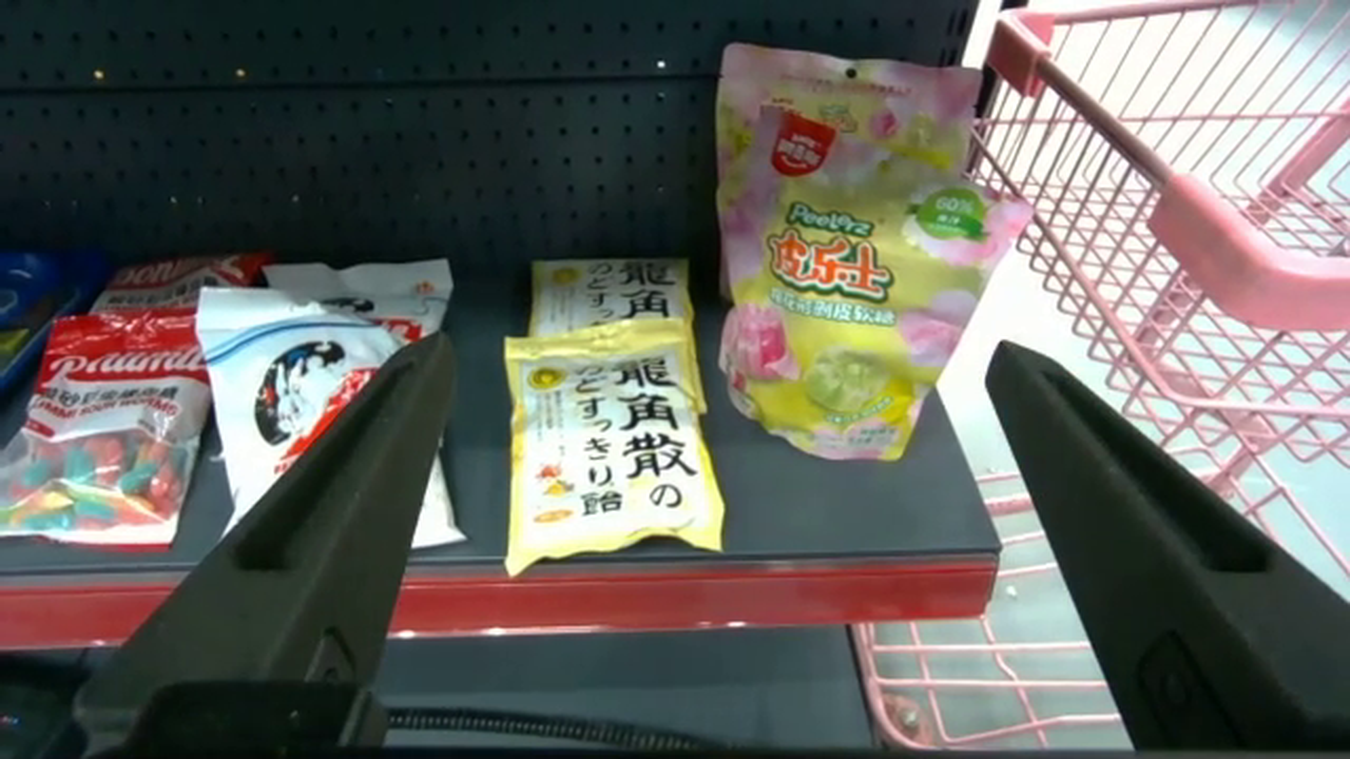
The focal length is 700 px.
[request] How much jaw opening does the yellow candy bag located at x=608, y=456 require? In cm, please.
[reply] 11.6 cm
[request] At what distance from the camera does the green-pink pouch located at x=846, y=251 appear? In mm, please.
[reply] 373 mm
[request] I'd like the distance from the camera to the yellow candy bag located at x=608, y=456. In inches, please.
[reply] 16.4 in
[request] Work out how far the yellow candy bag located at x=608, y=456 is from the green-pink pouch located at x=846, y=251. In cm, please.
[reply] 18.0 cm
